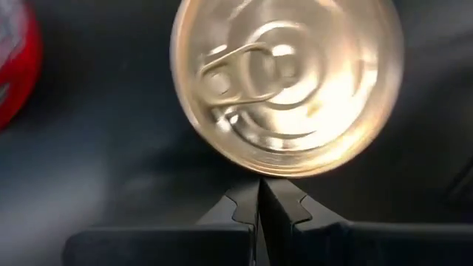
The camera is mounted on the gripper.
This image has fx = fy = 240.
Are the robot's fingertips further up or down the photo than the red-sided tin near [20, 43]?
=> The robot's fingertips are further down in the photo.
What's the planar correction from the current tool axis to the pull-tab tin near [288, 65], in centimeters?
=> It's 1.3 centimeters right and 4.8 centimeters up in the gripper's frame.
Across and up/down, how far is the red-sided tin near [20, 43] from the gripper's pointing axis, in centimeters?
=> Shift 10.5 centimeters left and 5.8 centimeters up.
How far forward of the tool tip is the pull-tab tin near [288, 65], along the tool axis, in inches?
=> Roughly 0.7 inches.
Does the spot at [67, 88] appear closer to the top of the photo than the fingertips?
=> Yes.
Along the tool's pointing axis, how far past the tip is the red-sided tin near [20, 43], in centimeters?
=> Roughly 1.4 centimeters ahead of the tips.
